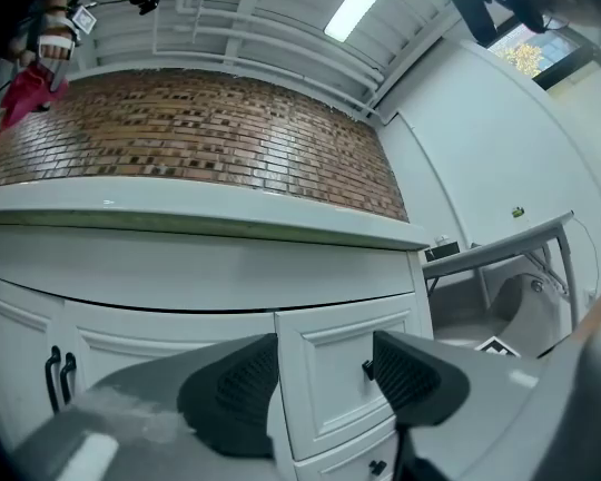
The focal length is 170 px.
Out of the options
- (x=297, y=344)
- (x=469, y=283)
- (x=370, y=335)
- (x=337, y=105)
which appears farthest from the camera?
(x=337, y=105)

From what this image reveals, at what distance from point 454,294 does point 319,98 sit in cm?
202.0

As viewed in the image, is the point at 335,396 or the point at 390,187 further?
the point at 390,187

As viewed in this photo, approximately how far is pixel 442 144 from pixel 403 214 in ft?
2.12

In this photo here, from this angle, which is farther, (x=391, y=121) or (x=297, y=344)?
(x=391, y=121)

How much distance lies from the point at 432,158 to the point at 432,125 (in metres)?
0.32

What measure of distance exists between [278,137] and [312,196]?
466 mm

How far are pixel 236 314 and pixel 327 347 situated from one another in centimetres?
12.8

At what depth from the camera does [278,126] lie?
1.02 meters

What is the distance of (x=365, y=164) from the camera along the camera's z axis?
121.9 centimetres

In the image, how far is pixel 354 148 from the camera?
1.24m

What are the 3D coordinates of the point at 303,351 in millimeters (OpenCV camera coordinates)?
(1, 139, 187)

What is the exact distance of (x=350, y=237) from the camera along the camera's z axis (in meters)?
0.25

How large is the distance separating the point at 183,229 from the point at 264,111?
1.23 meters

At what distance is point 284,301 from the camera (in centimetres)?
20.7

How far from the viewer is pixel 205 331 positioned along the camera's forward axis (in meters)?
0.16

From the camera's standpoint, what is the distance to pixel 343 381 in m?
0.19

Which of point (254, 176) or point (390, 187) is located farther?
point (390, 187)

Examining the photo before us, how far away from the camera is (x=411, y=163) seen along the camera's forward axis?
117.5cm

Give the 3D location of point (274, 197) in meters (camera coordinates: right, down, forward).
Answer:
(-0.033, -0.054, 0.210)

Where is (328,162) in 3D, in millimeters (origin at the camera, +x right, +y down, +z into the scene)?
(182, -528, 1056)

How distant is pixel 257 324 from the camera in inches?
7.27

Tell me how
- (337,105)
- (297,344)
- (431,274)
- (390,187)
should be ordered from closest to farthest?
(297,344) < (431,274) < (390,187) < (337,105)
